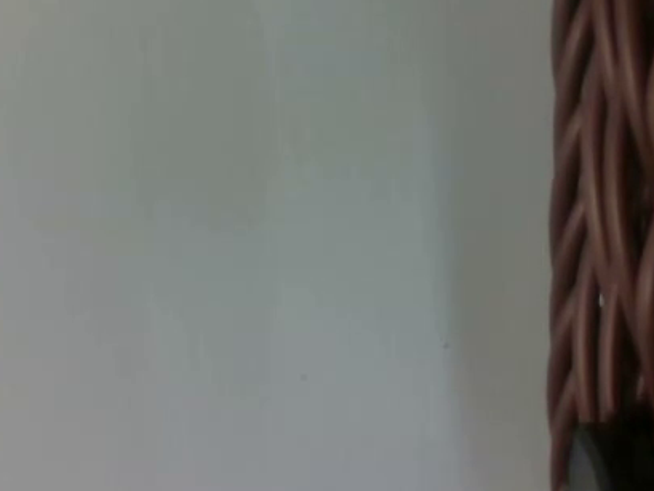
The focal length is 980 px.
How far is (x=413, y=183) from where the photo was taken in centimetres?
25.7

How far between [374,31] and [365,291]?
67 millimetres

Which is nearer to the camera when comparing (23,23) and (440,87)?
(23,23)

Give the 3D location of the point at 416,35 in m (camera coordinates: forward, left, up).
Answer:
(0.252, -0.023, 0.054)

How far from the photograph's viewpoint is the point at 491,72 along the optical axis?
0.26 meters

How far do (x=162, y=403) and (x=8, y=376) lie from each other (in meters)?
0.04

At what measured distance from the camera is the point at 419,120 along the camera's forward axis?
256mm

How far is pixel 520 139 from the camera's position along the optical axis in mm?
270

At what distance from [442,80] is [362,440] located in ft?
0.32

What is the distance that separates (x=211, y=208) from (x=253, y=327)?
0.03 meters

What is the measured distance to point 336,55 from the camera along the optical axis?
0.24m

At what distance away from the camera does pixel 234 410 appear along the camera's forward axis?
9.57 inches

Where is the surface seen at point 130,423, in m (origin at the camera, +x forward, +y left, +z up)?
(0.232, 0.047, -0.042)

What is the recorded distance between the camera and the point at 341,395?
256mm

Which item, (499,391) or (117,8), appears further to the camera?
(499,391)

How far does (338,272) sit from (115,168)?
63 millimetres

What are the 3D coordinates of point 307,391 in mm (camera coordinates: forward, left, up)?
(251, 5, -37)

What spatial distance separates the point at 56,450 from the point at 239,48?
103mm

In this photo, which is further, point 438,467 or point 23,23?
point 438,467

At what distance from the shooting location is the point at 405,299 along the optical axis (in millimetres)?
260

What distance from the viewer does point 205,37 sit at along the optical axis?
0.23 m
